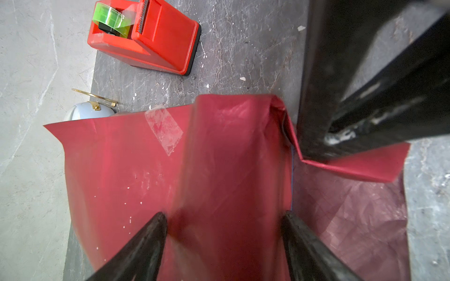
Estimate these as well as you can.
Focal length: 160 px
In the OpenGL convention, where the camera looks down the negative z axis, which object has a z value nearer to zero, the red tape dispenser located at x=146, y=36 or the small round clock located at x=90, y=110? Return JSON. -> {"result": "the red tape dispenser"}
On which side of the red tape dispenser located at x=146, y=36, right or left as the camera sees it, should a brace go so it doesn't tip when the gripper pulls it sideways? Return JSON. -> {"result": "right"}
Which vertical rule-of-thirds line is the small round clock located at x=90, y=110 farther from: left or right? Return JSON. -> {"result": "right"}
